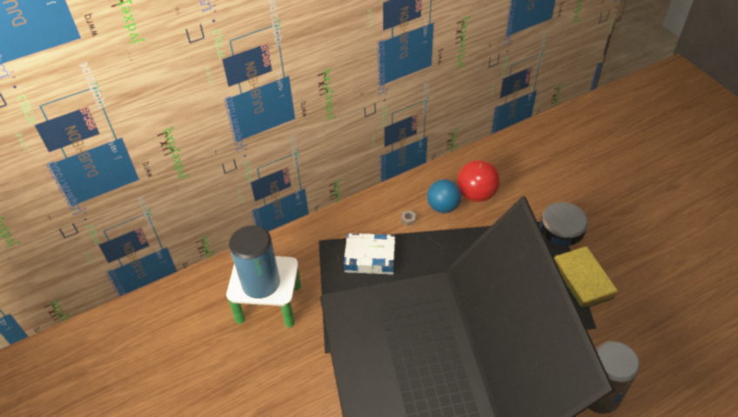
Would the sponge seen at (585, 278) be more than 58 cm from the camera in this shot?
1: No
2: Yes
2

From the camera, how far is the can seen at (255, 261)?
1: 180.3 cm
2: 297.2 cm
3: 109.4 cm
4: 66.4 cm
3

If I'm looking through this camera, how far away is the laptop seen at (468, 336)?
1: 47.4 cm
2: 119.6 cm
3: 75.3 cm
2

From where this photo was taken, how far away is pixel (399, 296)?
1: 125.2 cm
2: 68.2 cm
1

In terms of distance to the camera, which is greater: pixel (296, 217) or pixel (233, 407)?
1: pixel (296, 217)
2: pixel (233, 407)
1

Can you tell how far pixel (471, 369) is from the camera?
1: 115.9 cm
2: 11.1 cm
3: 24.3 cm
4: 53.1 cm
1

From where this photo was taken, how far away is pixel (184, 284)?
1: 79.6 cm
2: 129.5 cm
2

